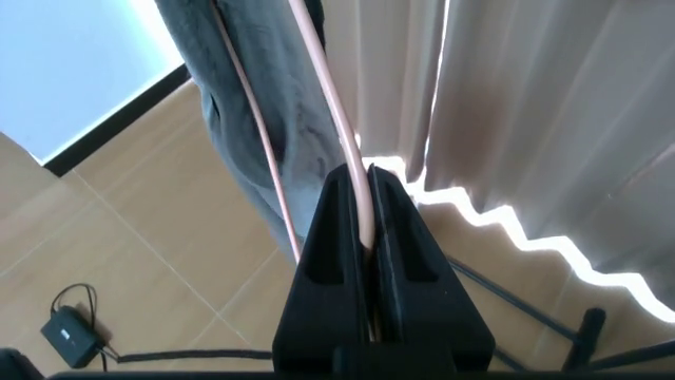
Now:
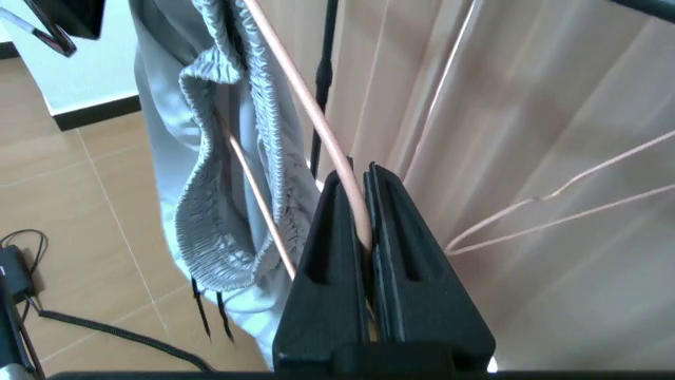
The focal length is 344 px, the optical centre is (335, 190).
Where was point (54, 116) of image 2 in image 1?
[45, 165]
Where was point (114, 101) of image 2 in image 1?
[96, 128]
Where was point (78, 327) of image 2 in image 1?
[159, 361]
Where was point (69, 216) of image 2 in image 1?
[103, 259]
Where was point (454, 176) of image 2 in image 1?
[497, 79]
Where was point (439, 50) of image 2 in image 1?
out of view
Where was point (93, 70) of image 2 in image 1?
[60, 103]
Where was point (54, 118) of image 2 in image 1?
[46, 168]
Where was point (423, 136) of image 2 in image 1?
[448, 44]
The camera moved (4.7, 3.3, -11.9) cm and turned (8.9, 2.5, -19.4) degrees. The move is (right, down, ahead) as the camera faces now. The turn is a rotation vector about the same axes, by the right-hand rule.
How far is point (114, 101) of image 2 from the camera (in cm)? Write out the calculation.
Same point in image 1: (96, 128)
Lens distortion: small
Corrected for the turn = (96, 128) rotated by (-8.9, -2.5, 19.4) degrees = (107, 102)
Shift in x = 107 - 114 = -7 px, too small to triangulate
Depth by eye ≈ 178.1 cm
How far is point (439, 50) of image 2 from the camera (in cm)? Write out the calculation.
Same point in image 1: out of view, so can't triangulate
Depth by eye ≈ 70.4 cm
